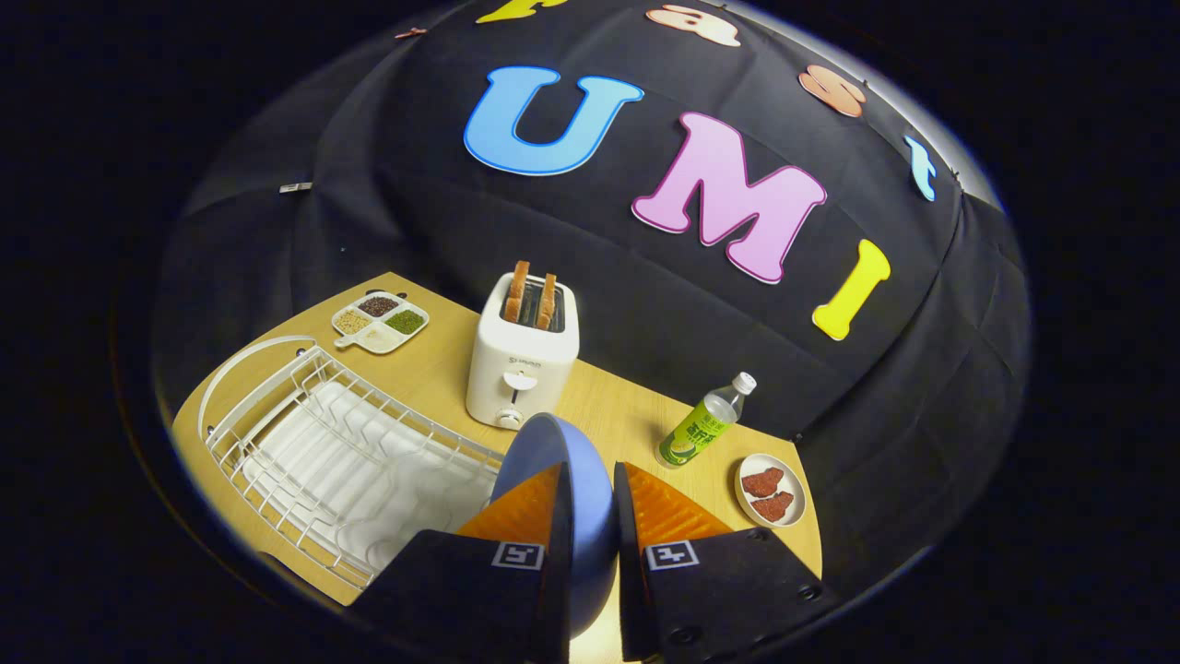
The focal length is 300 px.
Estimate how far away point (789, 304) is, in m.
0.571
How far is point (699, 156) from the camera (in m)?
0.424
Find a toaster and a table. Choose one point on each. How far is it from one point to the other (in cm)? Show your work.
Toaster: pixel (523, 355), depth ~ 31.6 cm
Table: pixel (433, 369), depth ~ 42.8 cm
Difference in the image plane ~ 18.4 cm
Depth difference = 42.8 - 31.6 = 11.2 cm
Distance = sqrt(difference in the image plane**2 + depth difference**2) = sqrt(18.4**2 + 11.2**2) = 21.5 cm
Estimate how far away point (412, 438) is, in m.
0.306
